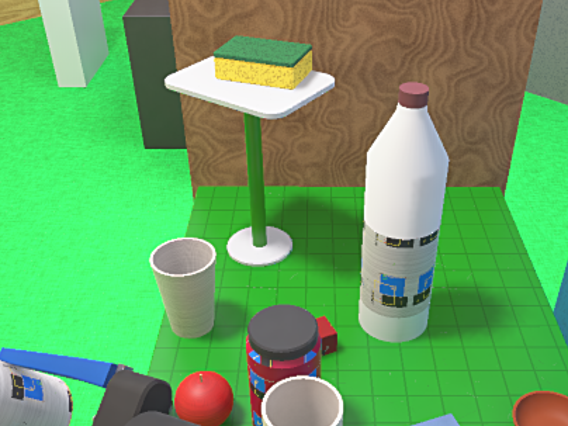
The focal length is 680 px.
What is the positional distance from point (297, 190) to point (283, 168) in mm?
44

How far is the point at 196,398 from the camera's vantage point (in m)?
0.685

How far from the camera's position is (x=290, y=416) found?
0.645 meters

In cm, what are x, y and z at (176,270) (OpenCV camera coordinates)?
(-13.3, 7.2, 84.4)

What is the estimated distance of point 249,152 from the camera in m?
0.897

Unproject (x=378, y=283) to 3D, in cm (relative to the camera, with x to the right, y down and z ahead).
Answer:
(11.0, 8.2, 77.8)

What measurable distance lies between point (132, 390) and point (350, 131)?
0.714 m

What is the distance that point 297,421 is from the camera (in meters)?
0.651

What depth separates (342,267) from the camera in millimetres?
946

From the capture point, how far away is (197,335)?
2.735 feet

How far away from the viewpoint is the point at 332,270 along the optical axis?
94.2 cm

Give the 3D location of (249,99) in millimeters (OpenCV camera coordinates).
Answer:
(-40, -132, 801)

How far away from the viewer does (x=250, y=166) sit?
908 millimetres

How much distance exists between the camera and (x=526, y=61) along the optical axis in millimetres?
1003
